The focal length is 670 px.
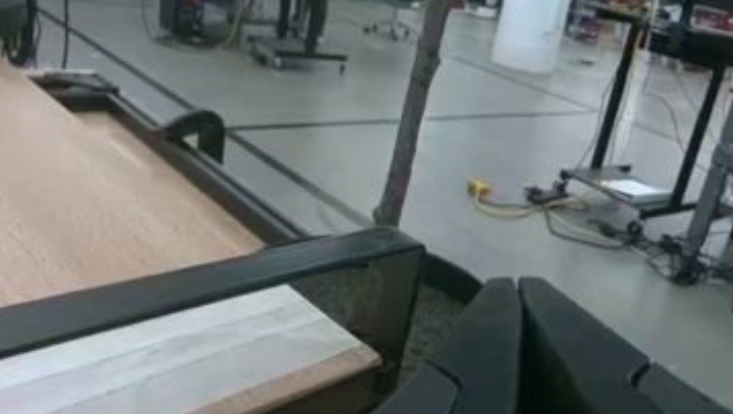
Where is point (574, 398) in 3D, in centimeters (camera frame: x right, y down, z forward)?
(2.2, 2.0, 6.9)

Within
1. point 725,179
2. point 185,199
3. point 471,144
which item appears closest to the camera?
point 185,199

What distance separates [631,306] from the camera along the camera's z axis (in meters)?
2.39

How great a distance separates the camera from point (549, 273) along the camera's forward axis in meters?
2.55

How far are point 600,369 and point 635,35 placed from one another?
10.891ft

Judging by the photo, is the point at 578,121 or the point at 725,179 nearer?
the point at 725,179

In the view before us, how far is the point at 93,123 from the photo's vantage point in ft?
2.36

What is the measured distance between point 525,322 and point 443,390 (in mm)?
24

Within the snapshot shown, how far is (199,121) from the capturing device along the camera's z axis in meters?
0.70

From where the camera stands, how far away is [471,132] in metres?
4.19

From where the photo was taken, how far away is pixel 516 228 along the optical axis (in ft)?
9.58

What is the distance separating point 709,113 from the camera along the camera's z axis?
2952 millimetres

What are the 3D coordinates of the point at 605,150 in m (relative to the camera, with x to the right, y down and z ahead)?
(1.299, -0.306, 3.481)

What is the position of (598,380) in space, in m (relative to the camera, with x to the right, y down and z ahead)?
(0.024, 0.018, 0.068)

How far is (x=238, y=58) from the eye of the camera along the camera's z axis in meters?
4.77

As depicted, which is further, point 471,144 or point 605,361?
point 471,144

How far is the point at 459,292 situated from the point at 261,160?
111.67 inches

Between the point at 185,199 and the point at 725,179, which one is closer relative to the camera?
the point at 185,199

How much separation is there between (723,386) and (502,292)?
88.19 inches

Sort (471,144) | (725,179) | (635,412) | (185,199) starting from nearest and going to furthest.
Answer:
(635,412), (185,199), (725,179), (471,144)

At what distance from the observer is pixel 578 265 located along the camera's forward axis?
264.6 centimetres

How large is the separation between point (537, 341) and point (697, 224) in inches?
118.10
